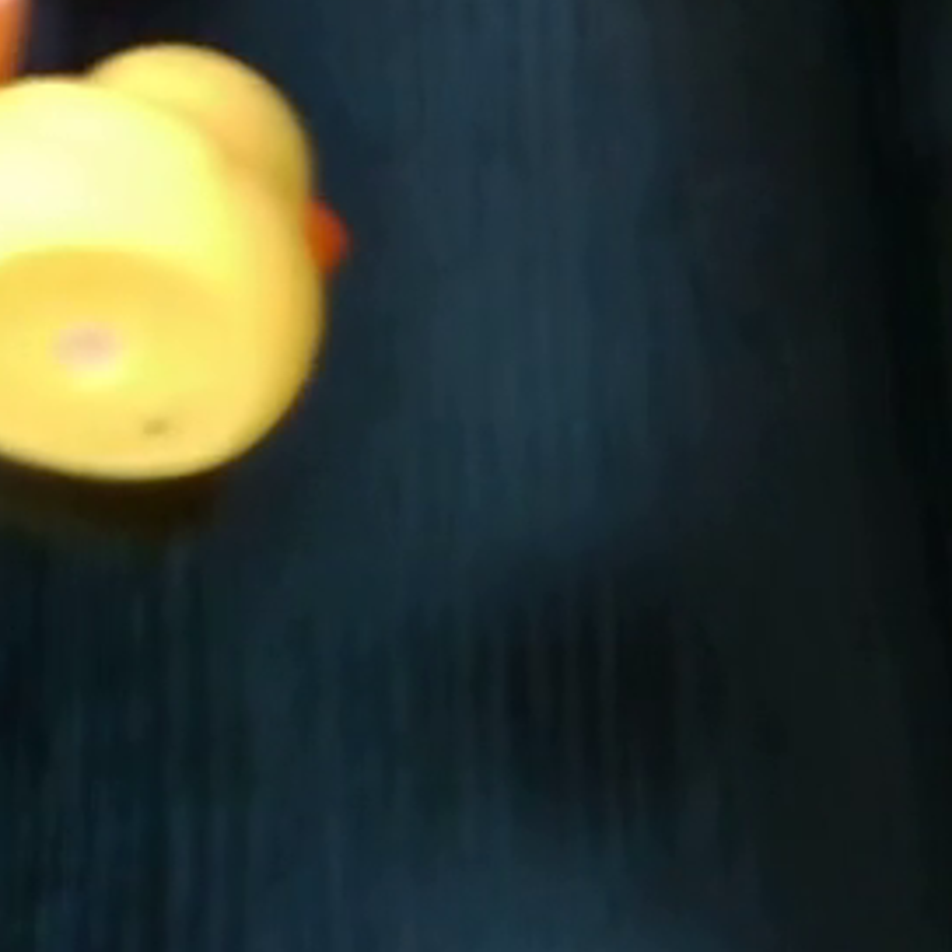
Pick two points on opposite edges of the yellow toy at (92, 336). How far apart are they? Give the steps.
Real span ≈ 4.6 cm
Edge pixels: (38, 77), (123, 481)
Apparent span = √((123 - 38)² + (481 - 77)²) = 413 px
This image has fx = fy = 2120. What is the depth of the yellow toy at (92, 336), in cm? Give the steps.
Depth = focal length × real span / apparent span = 2120 × 4.6 / 413 = 23.6 cm
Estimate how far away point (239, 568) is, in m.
0.246
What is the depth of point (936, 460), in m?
0.271
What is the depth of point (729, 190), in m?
0.271
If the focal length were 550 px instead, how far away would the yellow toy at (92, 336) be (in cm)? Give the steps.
Depth = focal length × real span / apparent span = 550 × 4.6 / 413 = 6.1 cm
